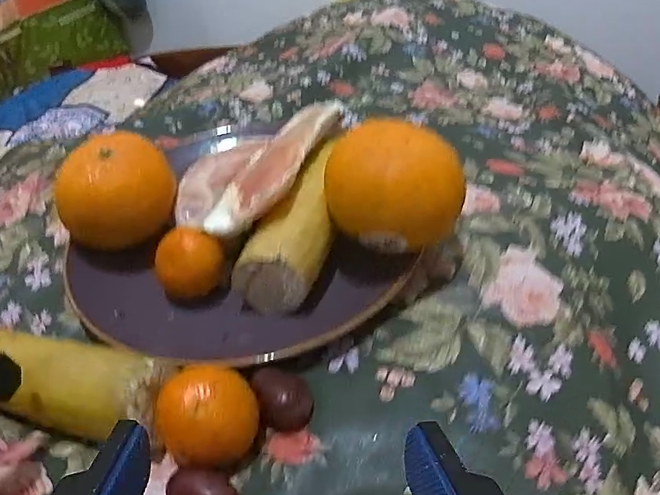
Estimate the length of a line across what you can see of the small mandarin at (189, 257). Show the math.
Actual size ~ 3.4 cm
Edges: (188, 227), (192, 300)
Size in pixels = sqrt((192 - 188)**2 + (300 - 227)**2) = 73 px
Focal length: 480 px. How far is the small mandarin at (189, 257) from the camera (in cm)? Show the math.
Depth = focal length * actual size / size in pixels = 480 * 3.4 / 73 = 22.4 cm
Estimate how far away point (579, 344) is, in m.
0.182
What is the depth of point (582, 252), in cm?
21.7
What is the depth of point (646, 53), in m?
0.921
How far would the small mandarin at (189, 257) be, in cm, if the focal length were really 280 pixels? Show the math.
Depth = focal length * actual size / size in pixels = 280 * 3.4 / 73 = 13.0 cm
